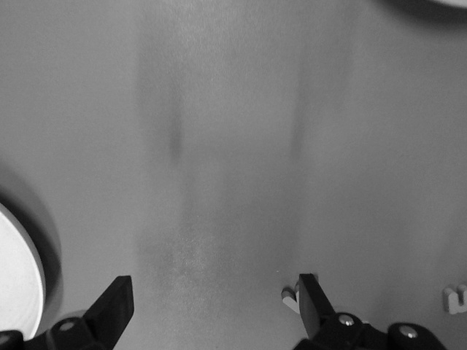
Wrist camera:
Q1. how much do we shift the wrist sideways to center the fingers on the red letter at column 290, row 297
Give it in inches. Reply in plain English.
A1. The side-to-side move that centers the gripper on the red letter at column 290, row 297 is 2.5 inches right.

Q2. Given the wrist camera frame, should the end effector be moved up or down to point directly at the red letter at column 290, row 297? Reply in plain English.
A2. In the camera picture, the jaws need to travel toward the red letter at column 290, row 297 by going down.

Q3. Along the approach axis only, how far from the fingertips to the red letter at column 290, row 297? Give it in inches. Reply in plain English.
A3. The along-axis distance from the fingertips to the red letter at column 290, row 297 works out to 3.4 inches.

